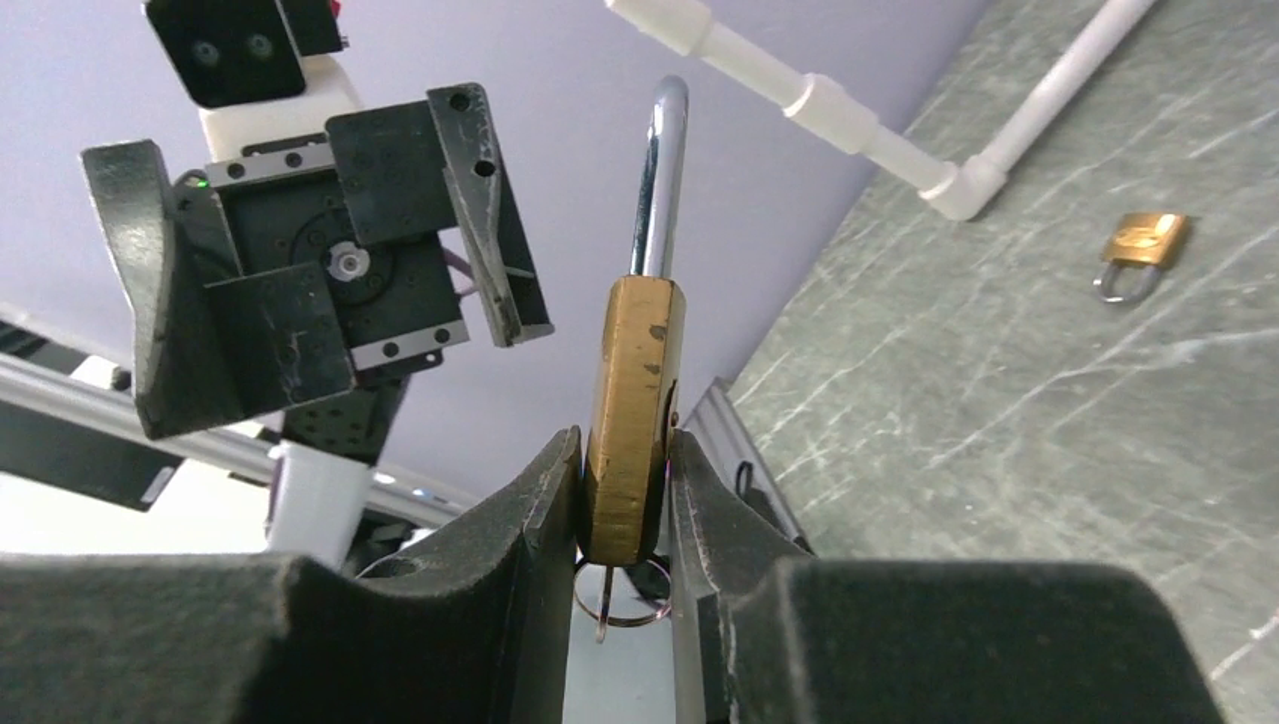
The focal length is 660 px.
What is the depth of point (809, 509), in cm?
56.1
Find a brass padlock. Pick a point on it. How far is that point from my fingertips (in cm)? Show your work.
Where the fingertips would meet: at (625, 441), depth ≈ 14.9 cm
Brass padlock: at (1144, 245), depth ≈ 37.9 cm
Ahead = object depth − fingertip depth = 37.9 − 14.9 = 23.0 cm
Right of the fingertips ≈ 29.4 cm
Down from the fingertips ≈ -8.5 cm
Total distance = √(ahead² + right² + down²) = √(23.0² + 29.4² + (-8.5)²) = 38.3 cm
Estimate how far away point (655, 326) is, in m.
0.115
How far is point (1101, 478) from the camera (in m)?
0.358
